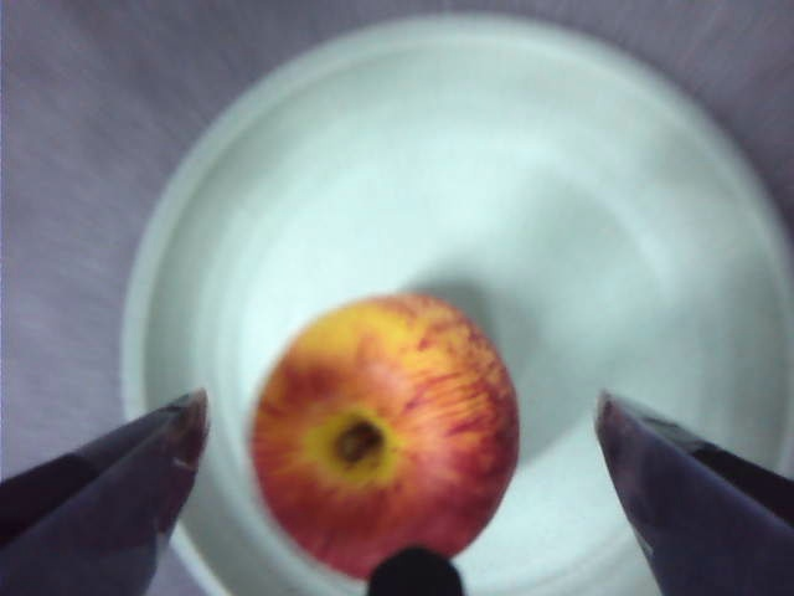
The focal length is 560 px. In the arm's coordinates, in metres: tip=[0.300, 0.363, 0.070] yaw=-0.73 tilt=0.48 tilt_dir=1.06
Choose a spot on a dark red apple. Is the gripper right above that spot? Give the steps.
Dark red apple: at (386, 428)
Going straight down, the gripper lands at: (406, 404)
Error right in the picture: about -0.003 m
Error up in the picture: about -0.004 m
Picture right, in the arm's axes = (cos(yaw), sin(yaw)) = (cos(-0.73), sin(-0.73)) = (0.745, -0.667)
Picture up, in the arm's axes = (-sin(yaw), cos(yaw)) = (0.667, 0.745)
Move = error right * picture right + error up * picture up = -0.003 * (0.745, -0.667) + (-0.004) * (0.667, 0.745) = (-0.005, -0.001) m
Goal = tip + move = (0.300, 0.363) + (-0.005, -0.001) = (0.295, 0.362) m
Length of the move = sqrt((-0.005)^2 + (-0.001)^2) = 0.005 m
Lined up (within 0.02 m)? 0.005 < 0.02, so yes
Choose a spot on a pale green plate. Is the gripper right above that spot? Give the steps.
Pale green plate: at (597, 222)
Going straight down, the gripper lands at: (406, 404)
Error right in the picture: about 0.056 m
Error up in the picture: about 0.054 m
Picture right, in the arm's axes = (cos(yaw), sin(yaw)) = (cos(-0.73), sin(-0.73)) = (0.745, -0.667)
Picture up, in the arm's axes = (-sin(yaw), cos(yaw)) = (0.667, 0.745)
Move = error right * picture right + error up * picture up = 0.056 * (0.745, -0.667) + 0.054 * (0.667, 0.745) = (0.078, 0.003) m
Goal = tip + move = (0.300, 0.363) + (0.078, 0.003) = (0.378, 0.366) m
Length of the move = sqrt(0.078^2 + 0.003^2) = 0.078 m
Lined up (within 0.02 m)? 0.078 >= 0.02, so no
